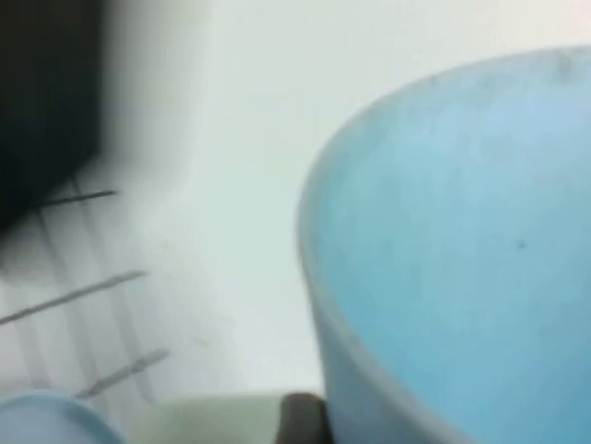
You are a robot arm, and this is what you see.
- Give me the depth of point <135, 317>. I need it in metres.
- About 0.459 m.
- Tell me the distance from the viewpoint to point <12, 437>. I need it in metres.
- About 0.352 m.
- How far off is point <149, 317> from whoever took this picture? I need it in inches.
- About 18.5 in.
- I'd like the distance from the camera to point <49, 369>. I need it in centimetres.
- About 38.4 cm.
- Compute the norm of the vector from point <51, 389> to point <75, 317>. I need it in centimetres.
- About 4.1 cm.
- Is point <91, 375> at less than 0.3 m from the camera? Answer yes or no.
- No.
